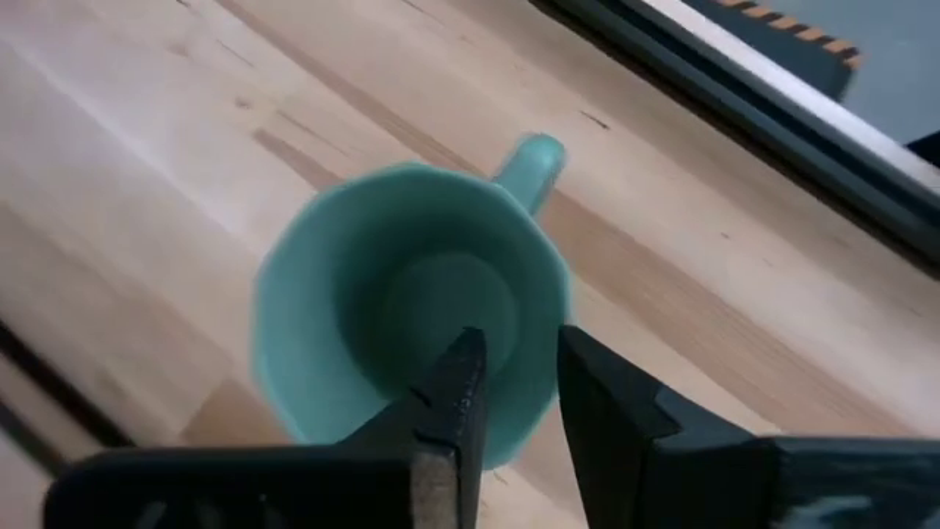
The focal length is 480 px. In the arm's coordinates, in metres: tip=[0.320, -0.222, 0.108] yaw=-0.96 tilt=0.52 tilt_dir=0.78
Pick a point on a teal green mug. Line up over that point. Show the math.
Teal green mug: pixel (416, 257)
Going straight down, the gripper lands at: (525, 342)
Error right in the picture ≈ -0.038 m
Error up in the picture ≈ 0.029 m
Picture right, in the arm's axes = (cos(yaw), sin(yaw)) = (cos(-0.96), sin(-0.96)) = (0.574, -0.819)
Picture up, in the arm's axes = (-sin(yaw), cos(yaw)) = (0.819, 0.574)
Move = error right * picture right + error up * picture up = -0.038 * (0.574, -0.819) + 0.029 * (0.819, 0.574) = (0.002, 0.048) m
Goal = tip + move = (0.320, -0.222) + (0.002, 0.048) = (0.322, -0.174) m
Length of the move = sqrt(0.002^2 + 0.048^2) = 0.048 m
Lined up before the move (within 0.02 m)? 0.048 >= 0.02, so no
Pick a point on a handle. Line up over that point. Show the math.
Handle: pixel (526, 177)
Going straight down, the gripper lands at: (525, 342)
Error right in the picture ≈ 0.001 m
Error up in the picture ≈ 0.050 m
Picture right, in the arm's axes = (cos(yaw), sin(yaw)) = (cos(-0.96), sin(-0.96)) = (0.574, -0.819)
Picture up, in the arm's axes = (-sin(yaw), cos(yaw)) = (0.819, 0.574)
Move = error right * picture right + error up * picture up = 0.001 * (0.574, -0.819) + 0.050 * (0.819, 0.574) = (0.042, 0.028) m
Goal = tip + move = (0.320, -0.222) + (0.042, 0.028) = (0.362, -0.194) m
Length of the move = sqrt(0.042^2 + 0.028^2) = 0.050 m
Lined up before the move (within 0.02 m)? 0.050 >= 0.02, so no
